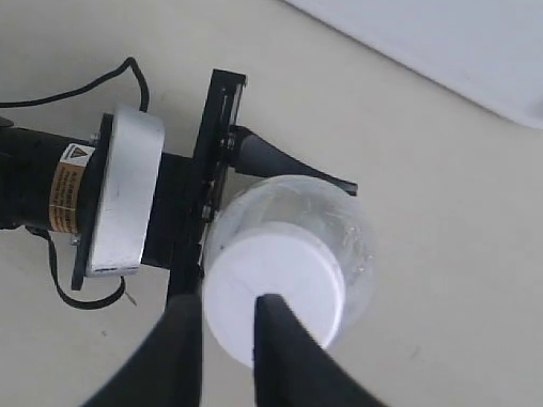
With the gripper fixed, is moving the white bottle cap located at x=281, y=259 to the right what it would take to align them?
No

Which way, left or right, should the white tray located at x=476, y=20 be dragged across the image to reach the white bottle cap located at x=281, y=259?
Left

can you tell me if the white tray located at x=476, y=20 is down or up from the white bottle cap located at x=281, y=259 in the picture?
Up

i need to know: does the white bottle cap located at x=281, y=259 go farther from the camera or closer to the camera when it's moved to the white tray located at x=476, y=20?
Farther

